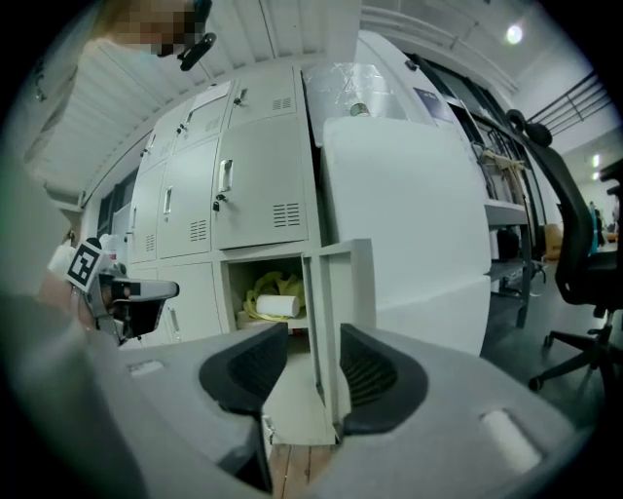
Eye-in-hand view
Input: What is the depth value of the spot at pixel (296, 293)? Answer in a sentence.
Output: The spot at pixel (296, 293) sits about 558mm away.
Input: Tell me: the spot at pixel (349, 136) or the spot at pixel (181, 198), which is nearer the camera? Answer in a sentence.
Output: The spot at pixel (349, 136) is closest.
Input: the spot at pixel (220, 236) further from lens than the spot at pixel (421, 305)
Output: yes
Input: From this vantage point, how far off is the spot at pixel (316, 242)? Answer in a sentence.
Output: It's roughly 379mm from the lens.
Input: Tell me the distance from the viewpoint to the spot at pixel (397, 129). Tell me briefly.
Output: 324mm from the camera.
